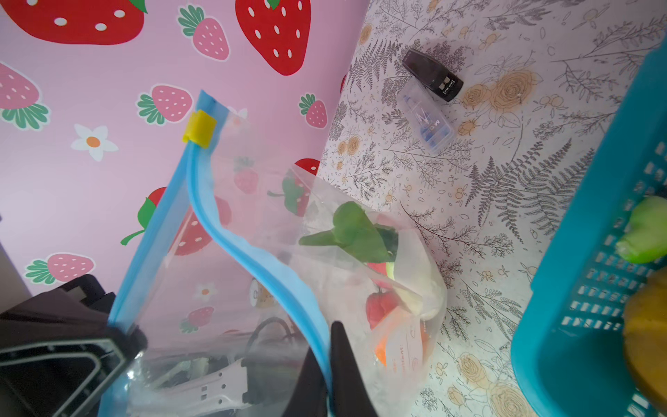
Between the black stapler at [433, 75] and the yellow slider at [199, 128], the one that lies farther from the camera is the black stapler.
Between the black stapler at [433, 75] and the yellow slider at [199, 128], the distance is 31.1cm.
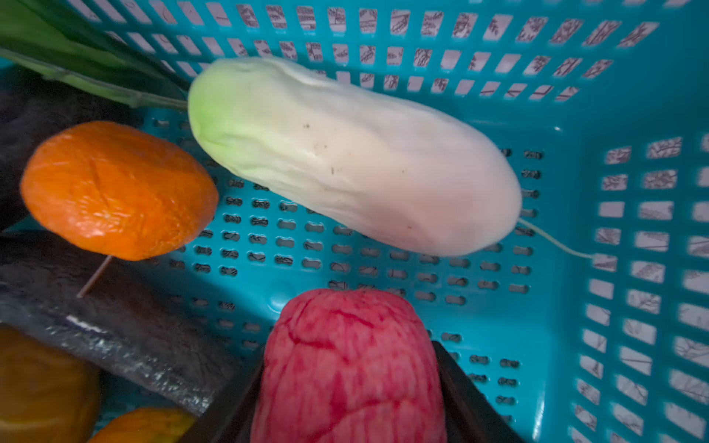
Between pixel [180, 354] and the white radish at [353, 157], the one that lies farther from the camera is pixel [180, 354].
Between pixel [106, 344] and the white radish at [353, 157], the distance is 13.1cm.
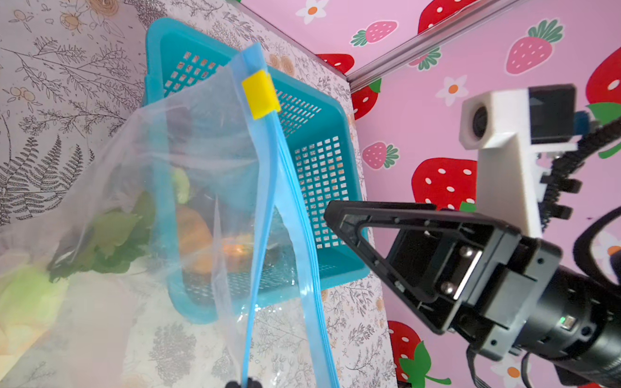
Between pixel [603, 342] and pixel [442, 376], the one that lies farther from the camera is pixel [442, 376].
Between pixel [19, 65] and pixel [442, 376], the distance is 89.7cm.
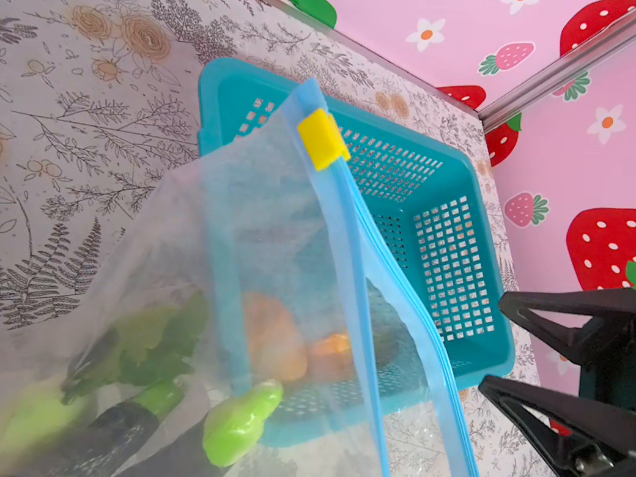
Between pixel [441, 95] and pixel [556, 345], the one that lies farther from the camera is pixel [441, 95].
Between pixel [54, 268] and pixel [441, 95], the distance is 65.4cm.
